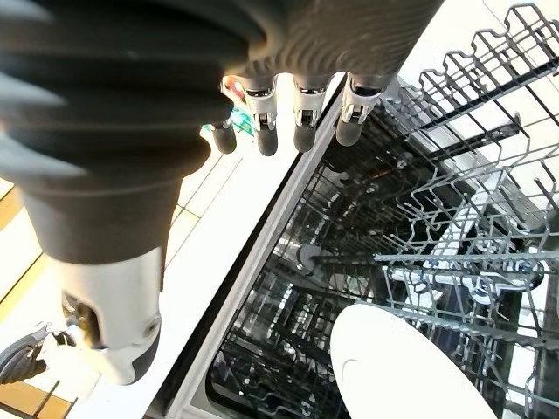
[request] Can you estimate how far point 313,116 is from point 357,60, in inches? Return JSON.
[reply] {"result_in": 3.3}
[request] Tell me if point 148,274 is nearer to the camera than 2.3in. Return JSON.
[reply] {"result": false}
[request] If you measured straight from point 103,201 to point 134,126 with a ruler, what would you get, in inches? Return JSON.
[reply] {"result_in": 0.9}
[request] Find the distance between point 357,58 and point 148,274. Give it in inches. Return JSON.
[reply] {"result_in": 3.9}
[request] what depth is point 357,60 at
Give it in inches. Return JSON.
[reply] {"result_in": 3.4}
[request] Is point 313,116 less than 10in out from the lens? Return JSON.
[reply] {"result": true}
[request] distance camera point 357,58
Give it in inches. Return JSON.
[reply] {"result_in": 3.4}
